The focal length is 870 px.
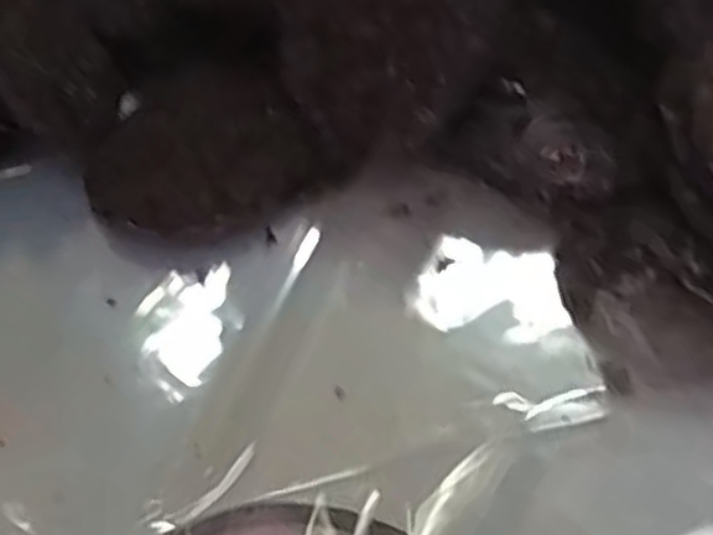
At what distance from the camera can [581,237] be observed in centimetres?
69.4

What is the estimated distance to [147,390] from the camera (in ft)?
1.891

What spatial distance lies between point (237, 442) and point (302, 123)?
309mm

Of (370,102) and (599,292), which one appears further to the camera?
(370,102)

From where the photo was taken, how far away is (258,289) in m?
0.650

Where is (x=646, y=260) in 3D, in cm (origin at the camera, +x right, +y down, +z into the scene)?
(20.6, -0.9, 66.3)

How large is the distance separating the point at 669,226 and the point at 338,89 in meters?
0.280

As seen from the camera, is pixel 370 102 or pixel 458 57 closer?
pixel 458 57

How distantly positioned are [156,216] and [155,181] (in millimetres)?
41

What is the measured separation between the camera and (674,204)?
701mm

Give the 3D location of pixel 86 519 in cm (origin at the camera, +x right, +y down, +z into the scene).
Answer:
(-15.9, 14.5, 51.6)

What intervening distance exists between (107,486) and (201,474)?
57mm

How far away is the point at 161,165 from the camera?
724mm

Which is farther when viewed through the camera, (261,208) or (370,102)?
(370,102)

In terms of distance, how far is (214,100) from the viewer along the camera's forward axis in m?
0.797

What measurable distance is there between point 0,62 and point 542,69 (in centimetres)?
47.9

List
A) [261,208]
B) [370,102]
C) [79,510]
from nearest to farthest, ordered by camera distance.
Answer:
1. [79,510]
2. [261,208]
3. [370,102]

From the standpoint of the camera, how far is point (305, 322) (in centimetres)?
61.9

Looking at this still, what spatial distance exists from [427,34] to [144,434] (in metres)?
0.363

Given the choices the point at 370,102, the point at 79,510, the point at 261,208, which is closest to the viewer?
the point at 79,510

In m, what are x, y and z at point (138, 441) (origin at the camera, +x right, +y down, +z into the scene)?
(-0.138, 0.107, 0.550)

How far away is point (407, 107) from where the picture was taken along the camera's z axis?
693mm

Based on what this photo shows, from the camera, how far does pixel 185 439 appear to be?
0.552 metres
